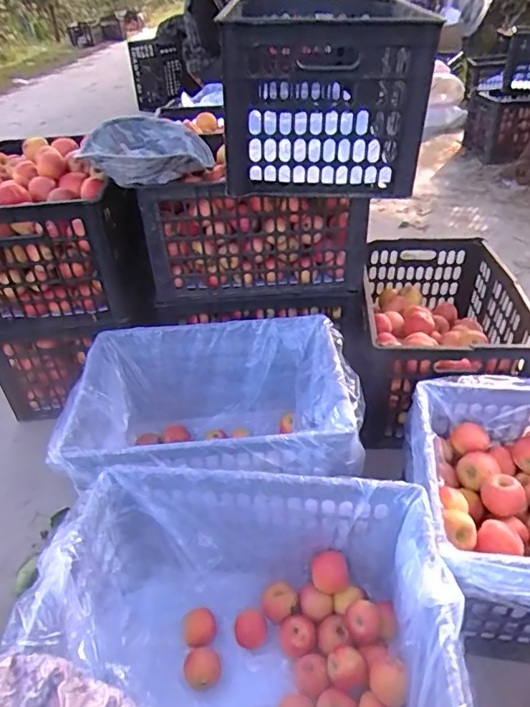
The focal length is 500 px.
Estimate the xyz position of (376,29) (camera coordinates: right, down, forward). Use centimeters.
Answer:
(18.4, -53.5, 81.3)

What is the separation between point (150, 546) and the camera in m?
0.831

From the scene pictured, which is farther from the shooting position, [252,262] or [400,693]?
[252,262]

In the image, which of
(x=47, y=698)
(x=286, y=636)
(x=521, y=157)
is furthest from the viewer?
(x=521, y=157)

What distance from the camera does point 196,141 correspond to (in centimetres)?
113.8

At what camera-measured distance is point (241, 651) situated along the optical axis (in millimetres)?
782

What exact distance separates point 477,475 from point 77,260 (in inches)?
33.50

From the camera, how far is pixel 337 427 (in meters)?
0.810

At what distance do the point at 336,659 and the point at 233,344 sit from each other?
1.978 feet

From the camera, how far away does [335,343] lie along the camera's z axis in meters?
0.993

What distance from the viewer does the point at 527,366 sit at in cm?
96.0

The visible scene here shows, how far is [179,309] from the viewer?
115.0 cm

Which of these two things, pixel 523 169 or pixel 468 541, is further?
pixel 523 169

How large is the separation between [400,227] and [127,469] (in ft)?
5.820

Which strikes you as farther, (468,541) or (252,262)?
(252,262)

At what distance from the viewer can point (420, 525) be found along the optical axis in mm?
681

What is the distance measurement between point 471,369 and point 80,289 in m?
0.828

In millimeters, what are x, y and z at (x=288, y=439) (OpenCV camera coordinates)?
(38, 138, 799)

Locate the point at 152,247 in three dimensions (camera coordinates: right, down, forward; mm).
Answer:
(-241, -229, 1068)

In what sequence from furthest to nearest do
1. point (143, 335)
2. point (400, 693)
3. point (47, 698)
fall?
1. point (143, 335)
2. point (400, 693)
3. point (47, 698)

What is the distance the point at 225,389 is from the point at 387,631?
22.00 inches

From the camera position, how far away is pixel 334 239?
109.6 centimetres

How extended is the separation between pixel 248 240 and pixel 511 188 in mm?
1928
